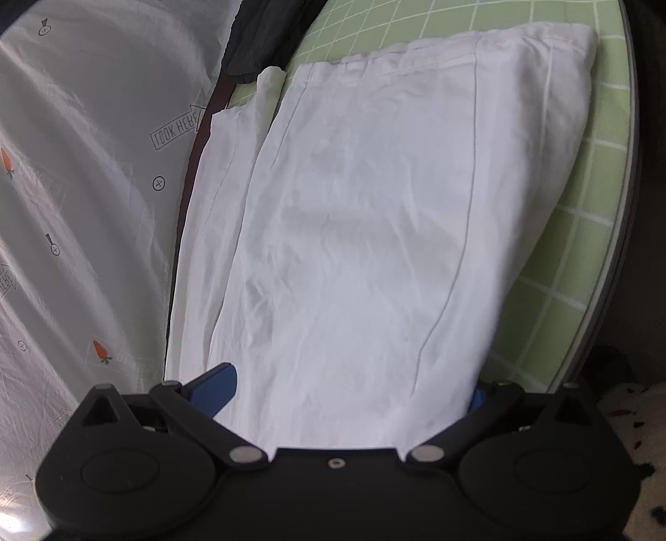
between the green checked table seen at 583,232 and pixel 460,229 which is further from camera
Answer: Pixel 460,229, I'd say.
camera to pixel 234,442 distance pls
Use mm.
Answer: Looks like 60 mm.
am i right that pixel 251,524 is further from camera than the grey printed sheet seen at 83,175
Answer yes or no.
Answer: No
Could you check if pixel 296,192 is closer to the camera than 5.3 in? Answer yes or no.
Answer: No
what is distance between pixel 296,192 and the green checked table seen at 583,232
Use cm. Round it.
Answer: Around 22 cm.
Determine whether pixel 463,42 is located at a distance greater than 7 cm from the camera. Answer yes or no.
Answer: Yes
